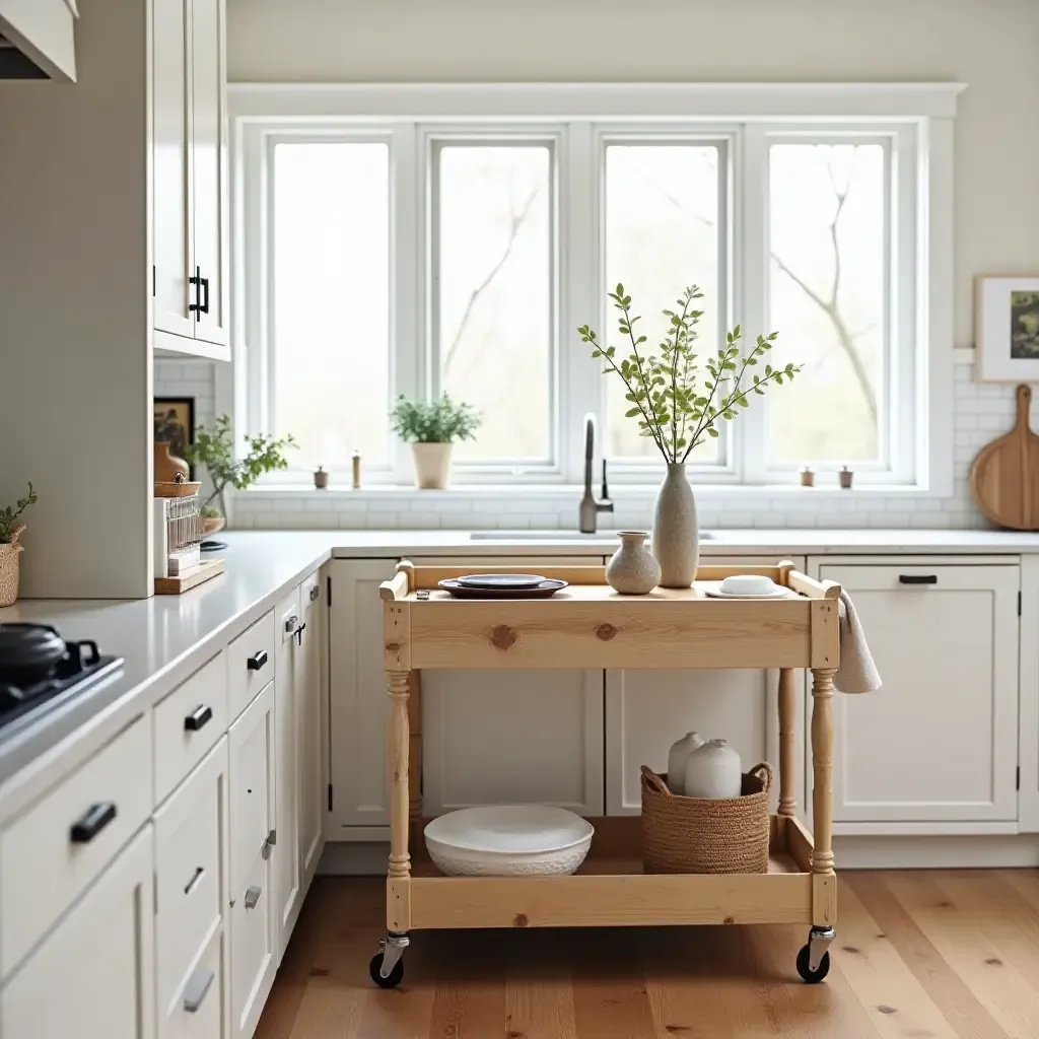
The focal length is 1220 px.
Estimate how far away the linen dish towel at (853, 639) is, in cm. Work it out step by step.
Opposite edges: (841, 590), (877, 690)
True size ≈ 26.4 cm
Size in the image = √((877 - 841)² + (690 - 590)²) = 106 px
Distance = focal length · true size / size in the image = 1220 · 26.4 / 106 = 303.8 cm
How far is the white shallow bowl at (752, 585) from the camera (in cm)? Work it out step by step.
Opposite edges: (719, 586), (778, 586)
True size ≈ 14.4 cm
Size in the image = 778 - 719 = 59 px
Distance = focal length · true size / size in the image = 1220 · 14.4 / 59 = 297.8 cm
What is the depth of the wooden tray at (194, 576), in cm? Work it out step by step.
Opposite edges: (154, 590), (224, 564)
True size ≈ 17.2 cm
Size in the image = √((224 - 154)² + (590 - 564)²) = 75 px
Distance = focal length · true size / size in the image = 1220 · 17.2 / 75 = 279.8 cm
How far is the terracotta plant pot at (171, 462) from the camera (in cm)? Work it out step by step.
Opposite edges: (166, 442), (166, 483)
True size ≈ 10.5 cm
Size in the image = 483 - 442 = 41 px
Distance = focal length · true size / size in the image = 1220 · 10.5 / 41 = 312.4 cm
